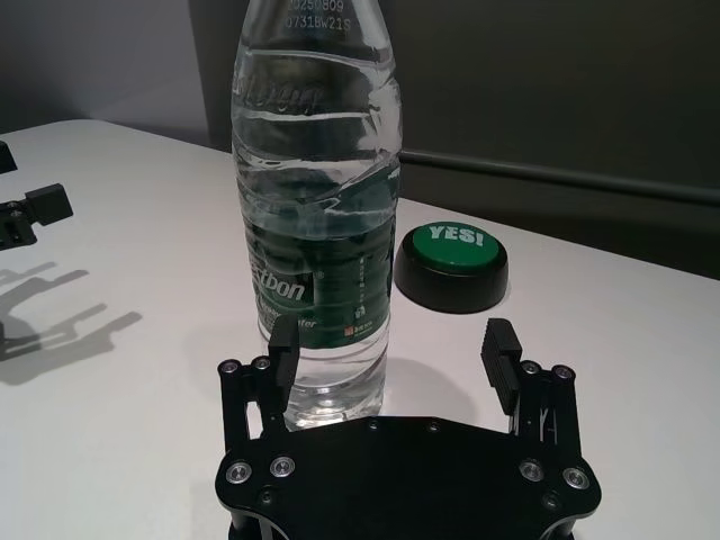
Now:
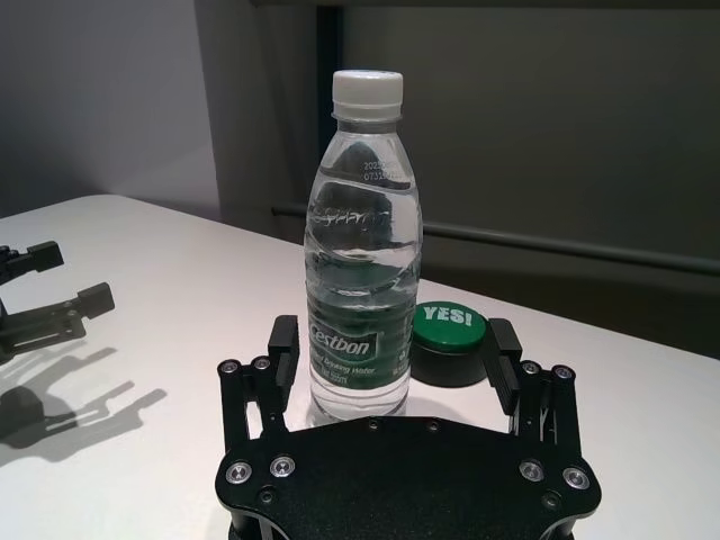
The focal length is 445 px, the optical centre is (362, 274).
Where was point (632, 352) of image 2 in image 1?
[658, 281]
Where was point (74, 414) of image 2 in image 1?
[38, 337]
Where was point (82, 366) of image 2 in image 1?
[49, 288]
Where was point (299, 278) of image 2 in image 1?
hidden
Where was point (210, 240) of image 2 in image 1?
[197, 165]
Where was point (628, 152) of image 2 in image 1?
[655, 78]
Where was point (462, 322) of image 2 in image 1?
[473, 242]
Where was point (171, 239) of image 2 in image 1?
[154, 163]
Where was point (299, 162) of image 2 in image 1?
hidden
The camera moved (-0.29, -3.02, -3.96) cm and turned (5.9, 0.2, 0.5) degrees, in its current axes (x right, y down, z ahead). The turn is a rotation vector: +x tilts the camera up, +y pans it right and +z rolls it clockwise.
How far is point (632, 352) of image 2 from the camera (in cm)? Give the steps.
Same point in image 1: (658, 281)
Lens distortion: small
Corrected for the turn = (658, 281) rotated by (-5.9, -0.2, -0.5) degrees = (658, 324)
Shift in y = 324 − 352 = -28 px
Pixels from centre = 324 − 274 = 50 px
Depth = (focal length × move down − pixels from centre × move ahead) ÷ shift = (445 × (-3.02) − 50 × (-3.96)) ÷ (-28) = (-1343.9 − (-198)) ÷ (-28) = -1145.9 ÷ (-28) = 40.9 cm
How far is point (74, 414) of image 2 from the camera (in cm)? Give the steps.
Same point in image 1: (38, 337)
Lens distortion: small
Corrected for the turn = (38, 337) rotated by (-5.9, -0.2, -0.5) degrees = (30, 388)
Shift in x = 30 − 74 = -44 px
Pixels from centre = 30 − 362 = -332 px
Depth = (focal length × move right − pixels from centre × move ahead) ÷ shift = (445 × (-0.29) − (-332) × (-3.96)) ÷ (-44) = (-129.05 − 1314.72) ÷ (-44) = -1443.77 ÷ (-44) = 32.8 cm
